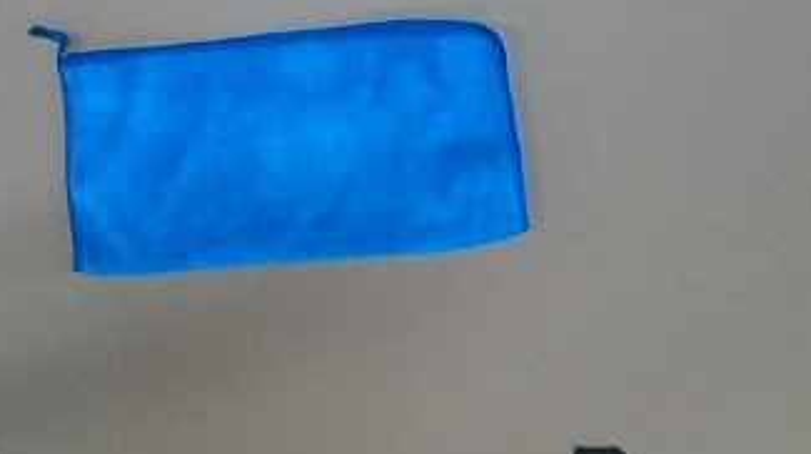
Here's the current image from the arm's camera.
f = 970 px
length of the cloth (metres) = 0.292
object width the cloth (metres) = 0.148
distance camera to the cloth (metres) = 0.626
